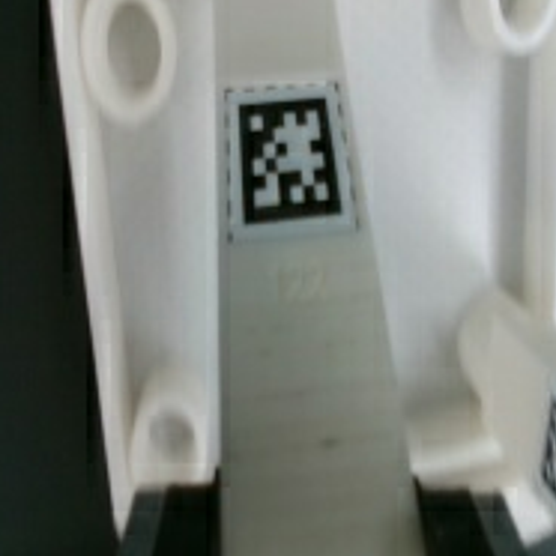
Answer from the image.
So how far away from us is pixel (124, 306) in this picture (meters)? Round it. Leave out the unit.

0.22

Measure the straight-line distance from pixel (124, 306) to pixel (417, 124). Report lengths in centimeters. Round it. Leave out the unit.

14

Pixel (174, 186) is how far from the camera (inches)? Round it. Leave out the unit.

8

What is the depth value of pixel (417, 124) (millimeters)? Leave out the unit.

222

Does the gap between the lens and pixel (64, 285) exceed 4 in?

Yes

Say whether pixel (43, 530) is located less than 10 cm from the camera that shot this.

No

